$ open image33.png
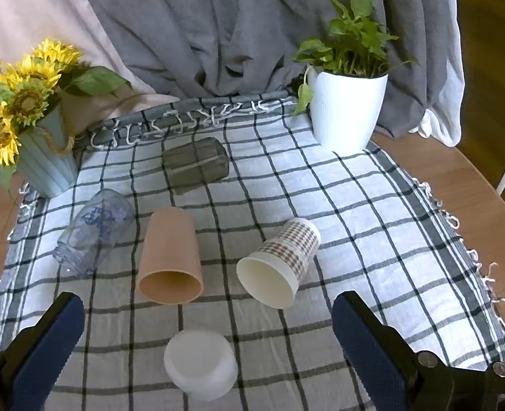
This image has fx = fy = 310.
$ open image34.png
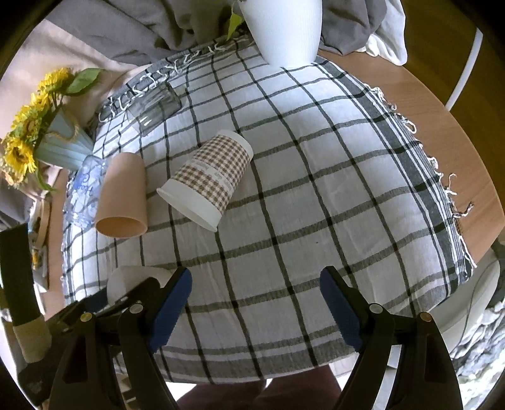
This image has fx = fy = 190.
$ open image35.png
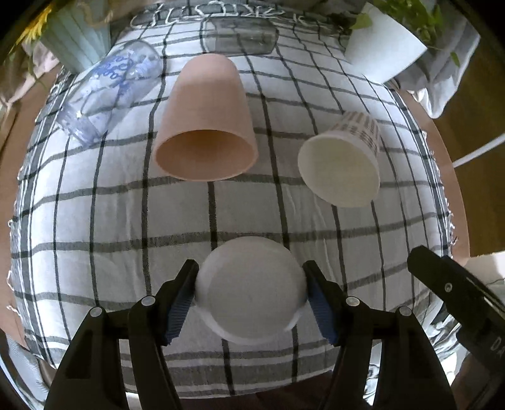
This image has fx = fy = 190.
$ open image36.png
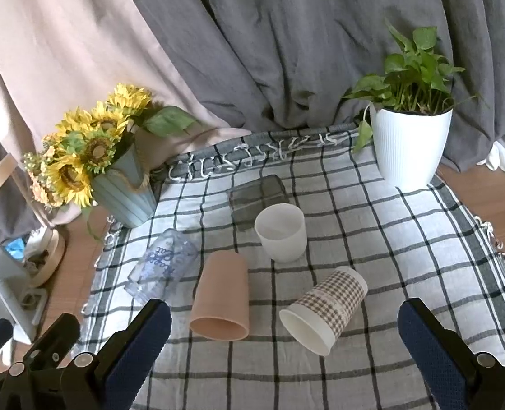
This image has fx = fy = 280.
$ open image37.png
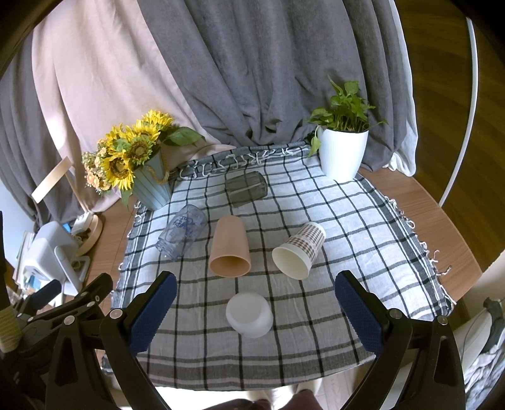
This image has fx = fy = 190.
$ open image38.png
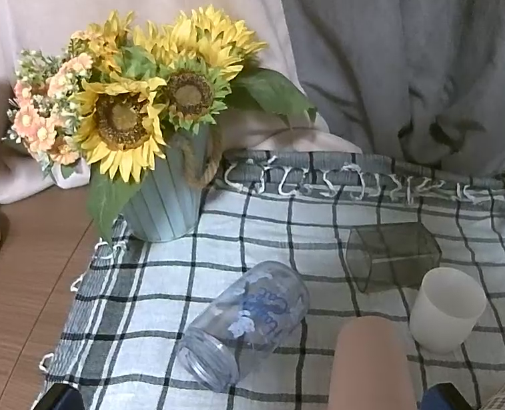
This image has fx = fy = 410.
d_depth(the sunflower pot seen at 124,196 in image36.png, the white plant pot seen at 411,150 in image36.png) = 13.2cm
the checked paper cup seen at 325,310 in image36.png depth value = 26.4cm
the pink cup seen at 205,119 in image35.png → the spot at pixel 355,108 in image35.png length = 23.9cm
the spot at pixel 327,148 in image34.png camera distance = 21.1cm
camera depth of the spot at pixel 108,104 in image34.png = 34.0cm
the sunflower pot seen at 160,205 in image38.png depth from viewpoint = 46.5cm
